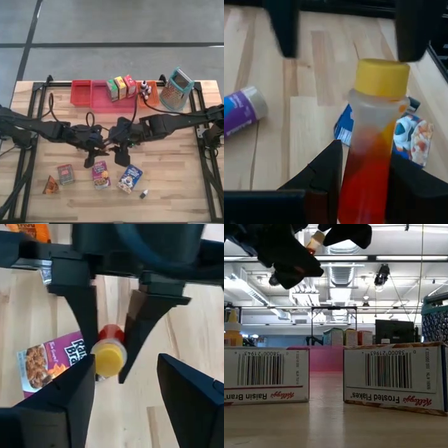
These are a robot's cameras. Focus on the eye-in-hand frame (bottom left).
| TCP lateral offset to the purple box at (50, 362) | left: 0.10 m |
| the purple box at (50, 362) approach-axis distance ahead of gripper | 0.16 m |
